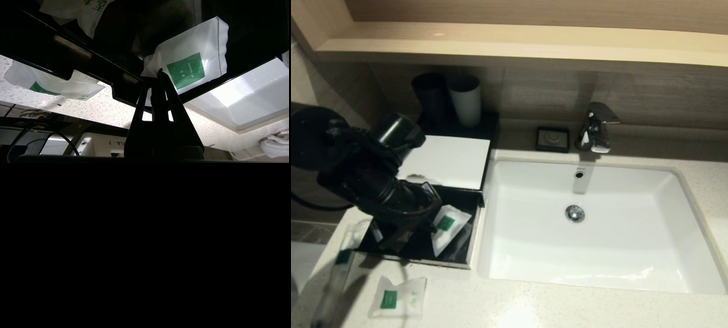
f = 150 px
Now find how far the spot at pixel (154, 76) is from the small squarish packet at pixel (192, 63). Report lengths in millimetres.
The Euclidean distance from the small squarish packet at pixel (192, 63) to the spot at pixel (154, 76) measures 38 mm.
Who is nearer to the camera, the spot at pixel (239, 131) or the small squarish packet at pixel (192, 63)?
Depth-wise, of the spot at pixel (239, 131) and the small squarish packet at pixel (192, 63), the nearer is the small squarish packet at pixel (192, 63).
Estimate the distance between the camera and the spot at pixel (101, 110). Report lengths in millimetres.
The spot at pixel (101, 110) lies at roughly 256 mm from the camera.
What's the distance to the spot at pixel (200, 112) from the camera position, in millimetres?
The scene depth at the spot at pixel (200, 112) is 366 mm.
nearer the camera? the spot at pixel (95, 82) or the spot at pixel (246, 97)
The spot at pixel (95, 82) and the spot at pixel (246, 97) differ in depth, and the closer of them is the spot at pixel (95, 82).
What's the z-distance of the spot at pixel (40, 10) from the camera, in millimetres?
Judging by eye, the spot at pixel (40, 10) is 94 mm from the camera.
